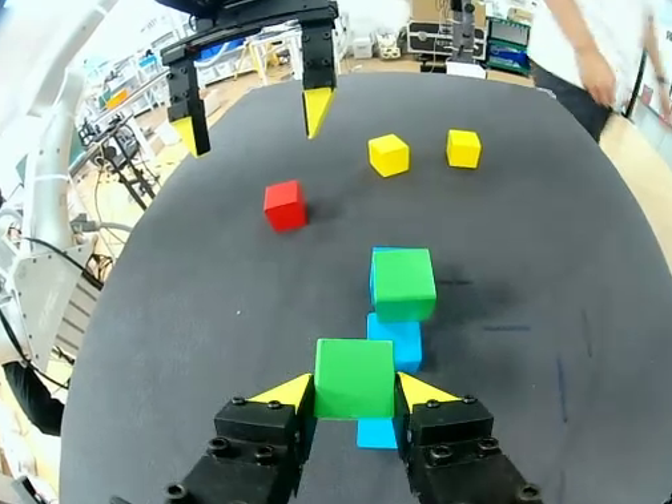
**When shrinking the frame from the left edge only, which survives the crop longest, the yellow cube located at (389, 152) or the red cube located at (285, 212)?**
The yellow cube.

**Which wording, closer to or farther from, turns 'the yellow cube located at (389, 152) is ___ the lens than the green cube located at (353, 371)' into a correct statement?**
Farther from.

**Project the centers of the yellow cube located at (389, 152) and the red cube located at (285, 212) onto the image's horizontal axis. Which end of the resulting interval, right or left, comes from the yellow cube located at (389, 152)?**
Right.

